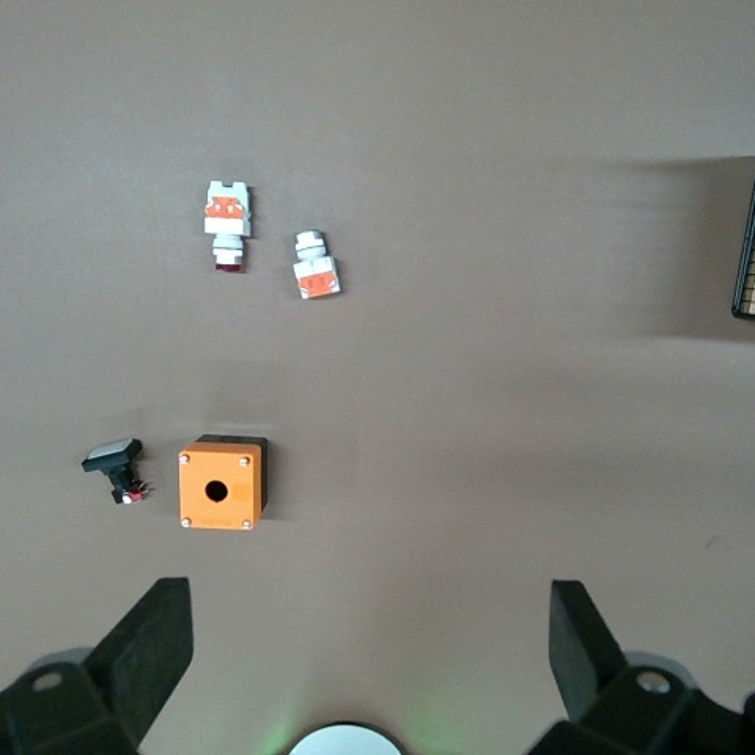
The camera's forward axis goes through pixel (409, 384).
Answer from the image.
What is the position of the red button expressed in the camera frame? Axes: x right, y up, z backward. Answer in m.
(-0.172, 0.155, -0.576)
